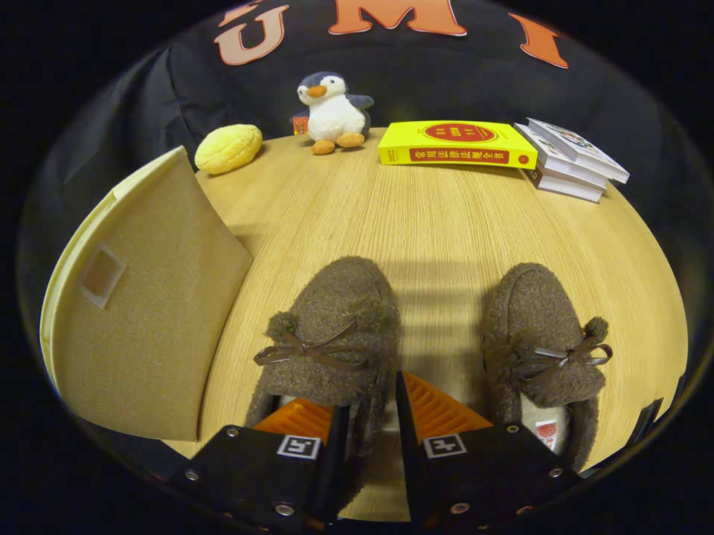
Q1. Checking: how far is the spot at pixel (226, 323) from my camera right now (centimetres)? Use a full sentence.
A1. The range from the camera to the spot at pixel (226, 323) is 22.5 centimeters.

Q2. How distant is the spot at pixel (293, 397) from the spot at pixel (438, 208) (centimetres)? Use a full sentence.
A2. Going straight from the spot at pixel (438, 208) to the spot at pixel (293, 397) covers 28.3 centimeters.

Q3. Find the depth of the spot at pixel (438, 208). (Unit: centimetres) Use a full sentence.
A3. The z-distance from the camera to the spot at pixel (438, 208) is 29.2 centimeters.

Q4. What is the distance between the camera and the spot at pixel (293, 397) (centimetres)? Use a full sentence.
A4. In this image, the depth of the spot at pixel (293, 397) is roughly 10.2 centimeters.

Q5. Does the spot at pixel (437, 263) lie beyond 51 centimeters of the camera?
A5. no

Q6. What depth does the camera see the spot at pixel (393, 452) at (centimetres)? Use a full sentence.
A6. Seen from the camera, the spot at pixel (393, 452) lies at a depth of 12.5 centimeters.

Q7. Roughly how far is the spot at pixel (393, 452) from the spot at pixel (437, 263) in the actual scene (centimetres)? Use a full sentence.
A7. The spot at pixel (393, 452) and the spot at pixel (437, 263) are 20.3 centimeters apart.

